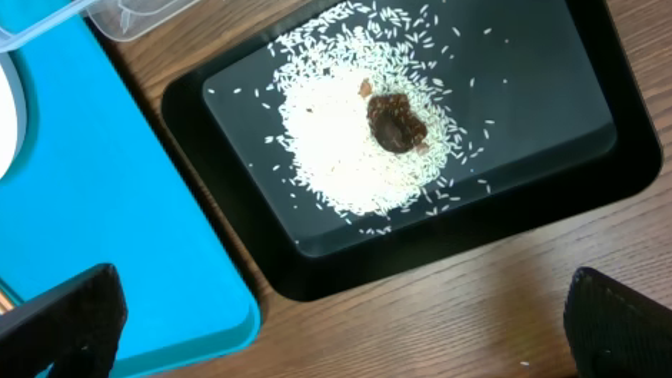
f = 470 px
The gripper tips — how far from the black tray seen at (569, 158) (centimetres)?

26 cm.

